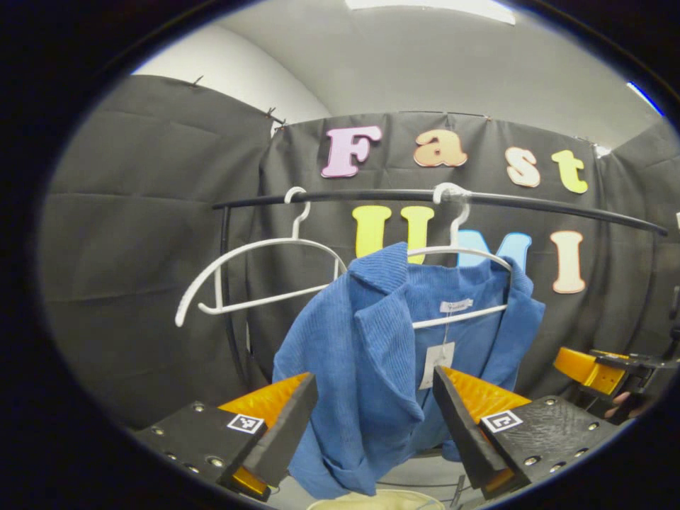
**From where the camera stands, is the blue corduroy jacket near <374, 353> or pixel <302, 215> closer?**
Going with the blue corduroy jacket near <374, 353>.

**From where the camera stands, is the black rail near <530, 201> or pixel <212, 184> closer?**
Going with the black rail near <530, 201>.

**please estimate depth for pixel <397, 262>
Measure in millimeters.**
Maybe 226 mm.

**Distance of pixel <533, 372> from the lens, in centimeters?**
59.4 cm.

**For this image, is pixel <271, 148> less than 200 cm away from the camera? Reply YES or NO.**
YES

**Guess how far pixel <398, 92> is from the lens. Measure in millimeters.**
About 1871 mm from the camera.

